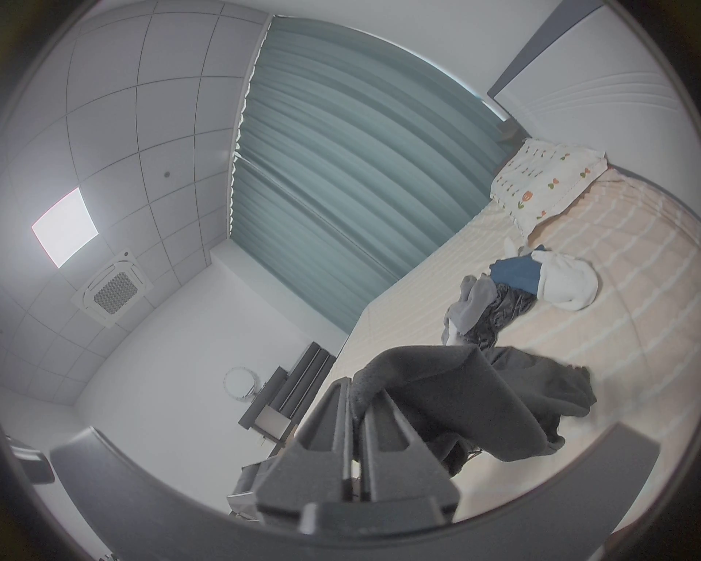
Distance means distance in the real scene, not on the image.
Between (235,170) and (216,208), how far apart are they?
665mm

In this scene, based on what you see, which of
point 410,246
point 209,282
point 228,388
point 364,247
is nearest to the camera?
point 410,246

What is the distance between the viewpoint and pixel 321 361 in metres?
2.865

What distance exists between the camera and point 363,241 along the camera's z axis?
6.565 feet

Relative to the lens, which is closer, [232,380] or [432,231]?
[432,231]

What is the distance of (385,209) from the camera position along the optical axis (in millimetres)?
1672

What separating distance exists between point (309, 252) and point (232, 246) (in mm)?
1729

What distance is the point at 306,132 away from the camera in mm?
1480

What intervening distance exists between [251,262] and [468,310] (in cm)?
338.8

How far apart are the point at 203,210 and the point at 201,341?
78.13 inches

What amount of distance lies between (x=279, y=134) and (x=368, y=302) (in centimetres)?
227.7

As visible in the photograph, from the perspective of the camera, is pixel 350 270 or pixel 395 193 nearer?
pixel 395 193

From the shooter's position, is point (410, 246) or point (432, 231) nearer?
point (432, 231)

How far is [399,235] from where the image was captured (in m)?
1.778

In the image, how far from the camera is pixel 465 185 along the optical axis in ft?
4.105

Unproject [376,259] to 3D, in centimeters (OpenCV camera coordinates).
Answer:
(29.7, -23.6, 205.6)

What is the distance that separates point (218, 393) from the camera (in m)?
2.202

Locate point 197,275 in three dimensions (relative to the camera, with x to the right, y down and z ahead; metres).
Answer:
(-2.779, -0.101, 2.878)

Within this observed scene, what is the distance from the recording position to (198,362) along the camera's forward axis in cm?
228.2

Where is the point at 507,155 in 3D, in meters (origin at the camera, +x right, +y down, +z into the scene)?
(1.154, -0.920, 0.971)

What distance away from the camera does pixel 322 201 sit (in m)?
1.895

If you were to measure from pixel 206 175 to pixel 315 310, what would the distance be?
8.551ft

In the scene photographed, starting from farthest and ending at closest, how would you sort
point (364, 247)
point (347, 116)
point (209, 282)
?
point (209, 282), point (364, 247), point (347, 116)
